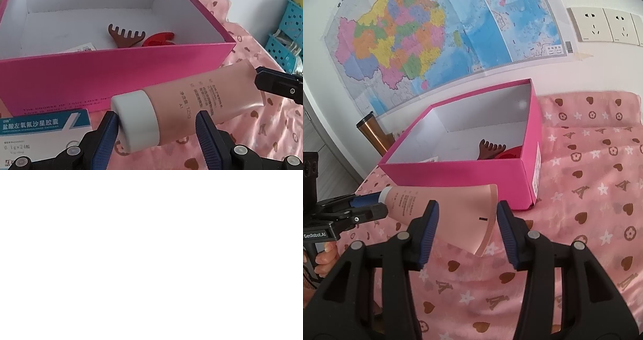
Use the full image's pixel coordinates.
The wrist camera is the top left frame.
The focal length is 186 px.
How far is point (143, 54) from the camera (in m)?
0.176
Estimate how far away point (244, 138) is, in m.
0.249
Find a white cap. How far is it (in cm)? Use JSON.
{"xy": [137, 121], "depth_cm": 11.1}
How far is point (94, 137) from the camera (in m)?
0.086
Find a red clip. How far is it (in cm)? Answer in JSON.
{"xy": [160, 39], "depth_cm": 33.4}
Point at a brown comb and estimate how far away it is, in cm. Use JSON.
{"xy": [125, 42], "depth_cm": 30.8}
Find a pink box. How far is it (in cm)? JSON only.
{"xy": [66, 78], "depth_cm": 15.6}
